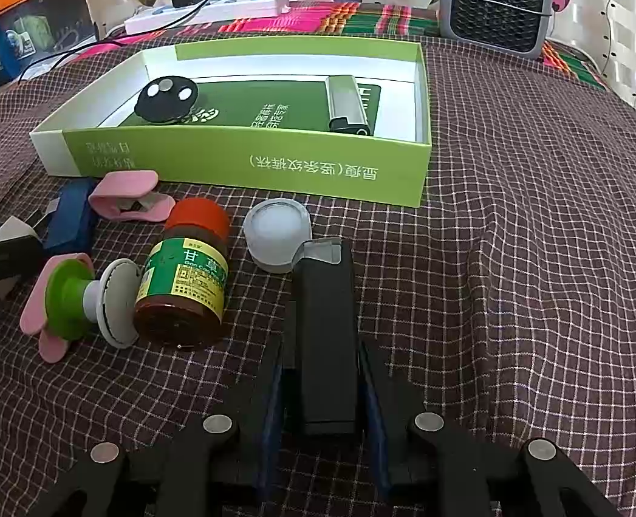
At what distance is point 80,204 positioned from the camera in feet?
0.548

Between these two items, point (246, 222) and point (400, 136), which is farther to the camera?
point (400, 136)

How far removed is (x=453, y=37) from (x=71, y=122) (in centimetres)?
36.1

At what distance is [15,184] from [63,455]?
0.705 feet

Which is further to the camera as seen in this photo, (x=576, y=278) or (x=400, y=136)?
(x=400, y=136)

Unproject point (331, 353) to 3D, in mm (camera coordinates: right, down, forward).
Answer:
(4, 27, 104)

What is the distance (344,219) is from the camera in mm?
169

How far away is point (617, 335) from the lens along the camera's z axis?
122 mm

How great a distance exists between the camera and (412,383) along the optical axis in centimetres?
12.0

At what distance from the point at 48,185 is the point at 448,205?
25.2cm

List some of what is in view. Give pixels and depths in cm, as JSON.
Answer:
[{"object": "round white cap", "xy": [276, 231], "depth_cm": 14.5}, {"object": "black lighter", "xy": [324, 336], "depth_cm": 10.8}]

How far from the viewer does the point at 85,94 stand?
0.221 meters

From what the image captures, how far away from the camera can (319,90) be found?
0.820ft

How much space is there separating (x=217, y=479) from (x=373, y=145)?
0.132 metres

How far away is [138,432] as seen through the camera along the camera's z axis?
0.107 meters

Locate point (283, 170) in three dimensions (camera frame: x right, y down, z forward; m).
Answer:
(-0.016, -0.041, 0.170)

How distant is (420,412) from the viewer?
0.081 meters

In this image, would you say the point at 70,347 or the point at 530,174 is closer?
the point at 70,347
